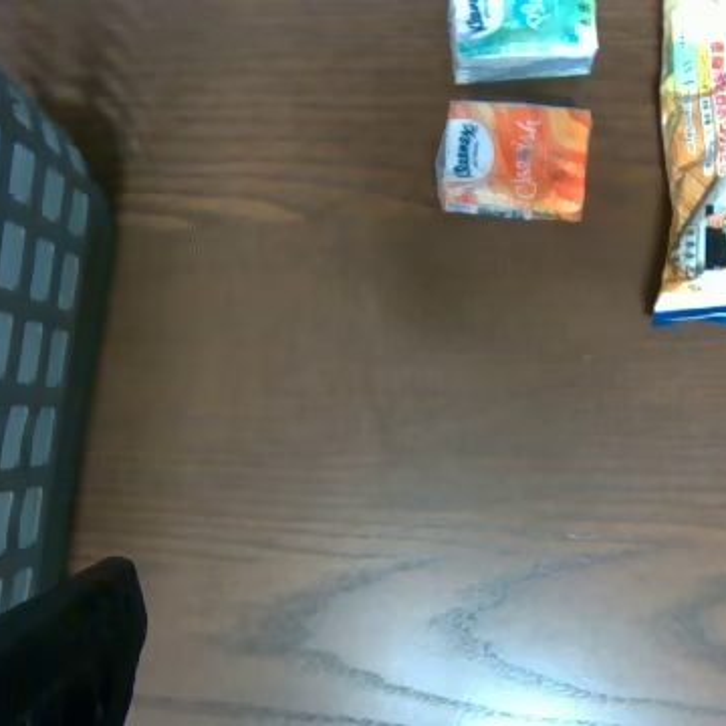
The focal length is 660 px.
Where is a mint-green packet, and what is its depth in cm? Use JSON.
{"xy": [519, 39], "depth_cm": 32.9}
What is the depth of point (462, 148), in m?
0.325
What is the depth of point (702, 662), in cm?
31.9
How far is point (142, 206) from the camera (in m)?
0.359
